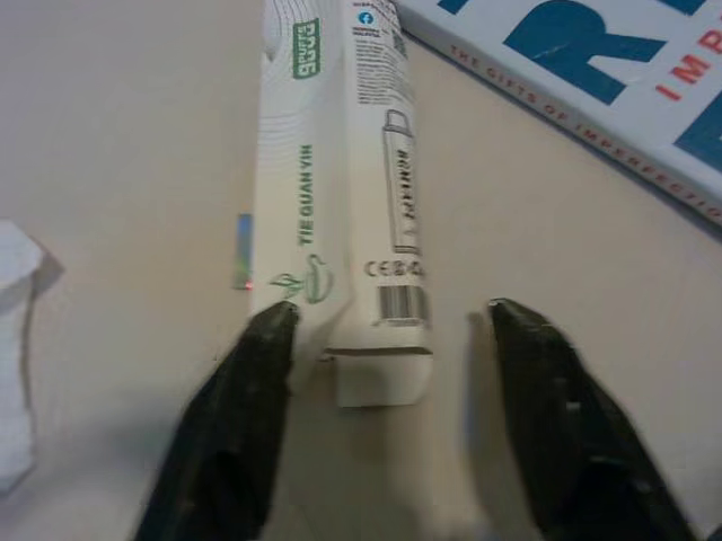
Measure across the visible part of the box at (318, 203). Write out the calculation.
Physical size: about 4.3 cm
Opposite edges: (254, 208), (415, 196)
Apparent size = sqrt((415 - 254)^2 + (208 - 196)^2) = 161 px
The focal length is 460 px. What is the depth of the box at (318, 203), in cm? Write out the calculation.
Depth = focal length * physical size / apparent size = 460 * 4.3 / 161 = 12.3 cm
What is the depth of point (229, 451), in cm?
6.7
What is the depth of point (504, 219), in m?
0.124
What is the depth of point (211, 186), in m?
0.129
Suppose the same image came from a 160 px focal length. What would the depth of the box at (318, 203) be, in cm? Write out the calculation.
Depth = focal length * physical size / apparent size = 160 * 4.3 / 161 = 4.3 cm
